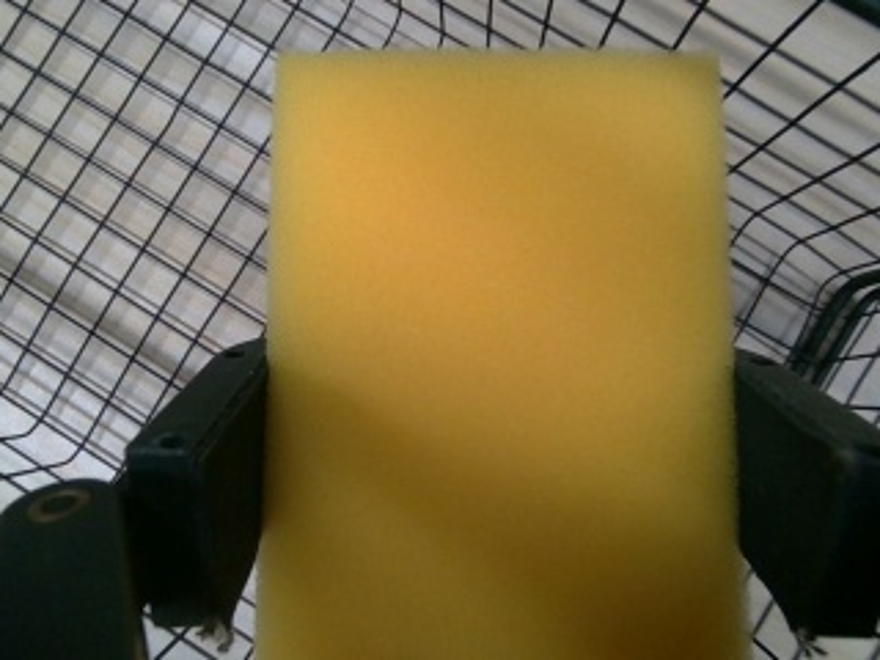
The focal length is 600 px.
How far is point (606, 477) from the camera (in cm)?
8.4
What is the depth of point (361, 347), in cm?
8.6
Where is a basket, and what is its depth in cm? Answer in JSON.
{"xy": [59, 127], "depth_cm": 16.0}
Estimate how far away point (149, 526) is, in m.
0.065
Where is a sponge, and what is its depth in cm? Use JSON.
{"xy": [499, 523], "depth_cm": 8.4}
